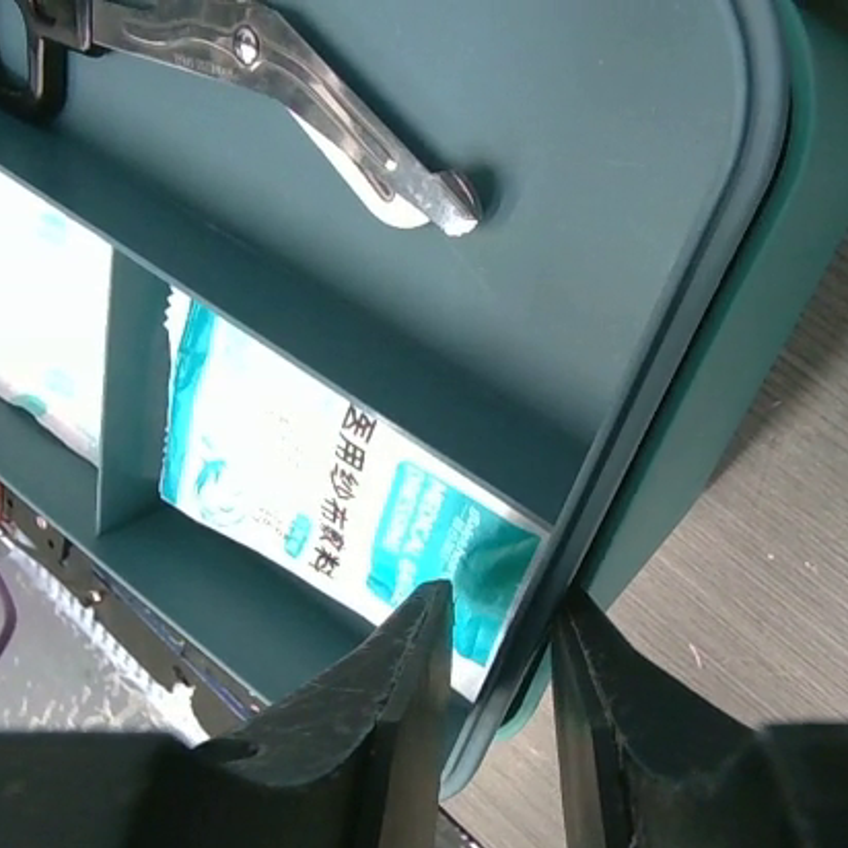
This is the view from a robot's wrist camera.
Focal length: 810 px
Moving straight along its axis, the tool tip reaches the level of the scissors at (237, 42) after 3 inches.
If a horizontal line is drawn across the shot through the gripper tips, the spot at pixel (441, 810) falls below it.
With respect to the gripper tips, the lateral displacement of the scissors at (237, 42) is 2 inches to the left.
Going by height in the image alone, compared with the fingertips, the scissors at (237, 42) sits higher.
